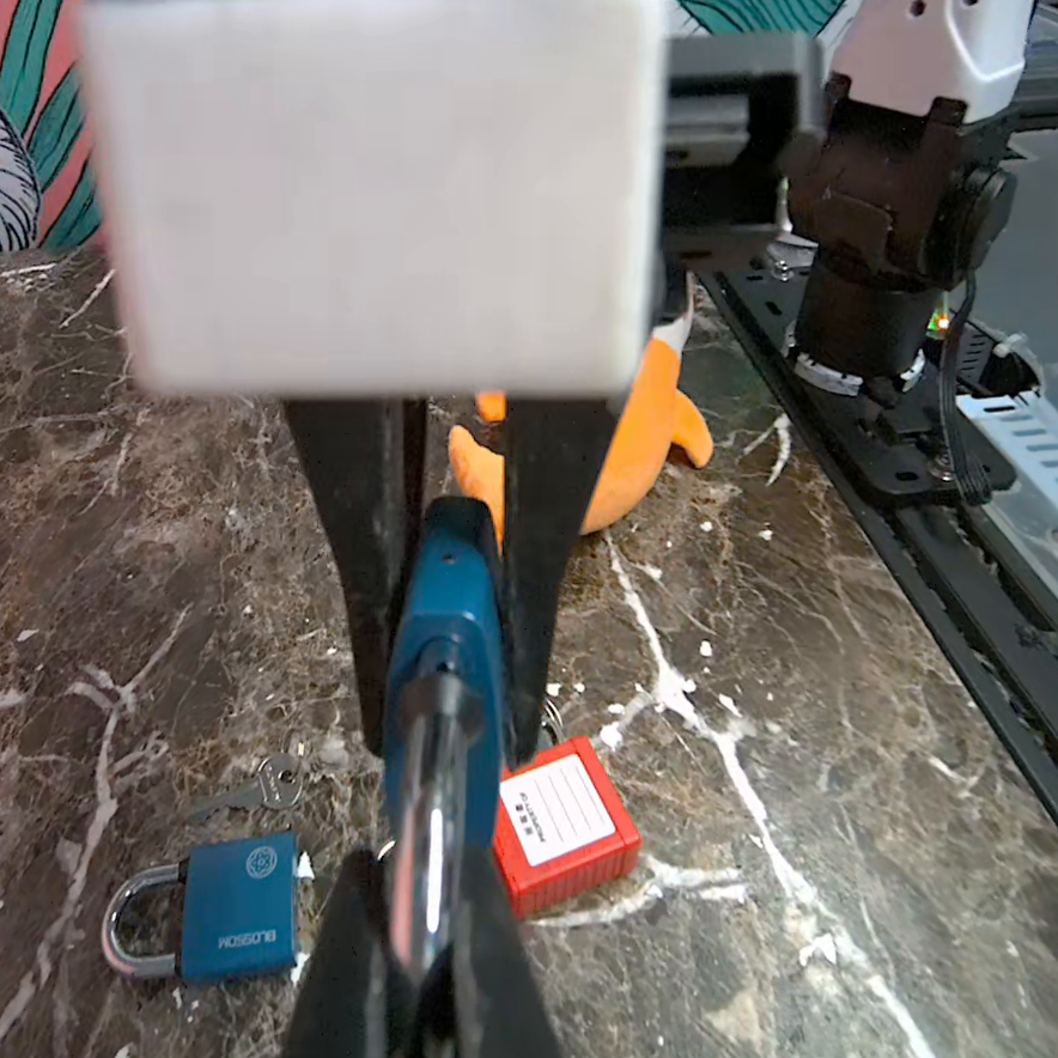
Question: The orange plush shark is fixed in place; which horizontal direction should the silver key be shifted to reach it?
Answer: right

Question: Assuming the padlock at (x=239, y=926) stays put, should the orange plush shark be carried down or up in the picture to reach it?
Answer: down

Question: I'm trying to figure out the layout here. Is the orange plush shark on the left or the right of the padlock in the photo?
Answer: right

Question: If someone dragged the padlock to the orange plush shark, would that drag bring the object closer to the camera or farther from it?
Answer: farther

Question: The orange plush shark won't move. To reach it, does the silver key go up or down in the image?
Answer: up

